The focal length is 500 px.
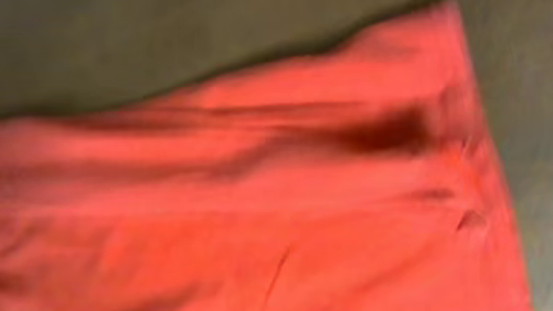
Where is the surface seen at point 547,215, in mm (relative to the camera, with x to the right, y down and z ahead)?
(152, 34, 280)

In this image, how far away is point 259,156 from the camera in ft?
1.089

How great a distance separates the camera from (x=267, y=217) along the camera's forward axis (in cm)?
33.2

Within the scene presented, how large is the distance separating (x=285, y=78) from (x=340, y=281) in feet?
0.444

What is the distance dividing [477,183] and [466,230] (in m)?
0.028

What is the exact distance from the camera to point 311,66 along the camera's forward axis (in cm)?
31.5

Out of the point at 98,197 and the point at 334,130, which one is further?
the point at 98,197

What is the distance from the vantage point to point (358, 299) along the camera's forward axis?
0.314 m

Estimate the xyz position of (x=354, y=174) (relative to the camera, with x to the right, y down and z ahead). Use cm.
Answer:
(4.8, 1.2, 31.0)

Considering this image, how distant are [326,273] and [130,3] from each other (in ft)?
0.774

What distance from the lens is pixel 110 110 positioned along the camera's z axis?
0.370 metres

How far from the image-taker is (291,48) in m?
0.324

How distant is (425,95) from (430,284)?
11.4cm

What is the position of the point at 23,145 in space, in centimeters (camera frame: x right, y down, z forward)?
(-20.4, -0.8, 39.2)

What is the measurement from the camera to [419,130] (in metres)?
0.297

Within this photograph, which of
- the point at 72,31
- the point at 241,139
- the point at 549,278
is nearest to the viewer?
the point at 549,278

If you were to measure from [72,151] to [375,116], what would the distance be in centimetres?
23.0

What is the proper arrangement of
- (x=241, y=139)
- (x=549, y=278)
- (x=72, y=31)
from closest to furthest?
(x=549, y=278) < (x=241, y=139) < (x=72, y=31)

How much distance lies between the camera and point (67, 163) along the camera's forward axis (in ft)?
1.247

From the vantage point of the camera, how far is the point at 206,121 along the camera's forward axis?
34.2cm

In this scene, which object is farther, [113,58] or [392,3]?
[113,58]

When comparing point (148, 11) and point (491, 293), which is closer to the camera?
point (491, 293)
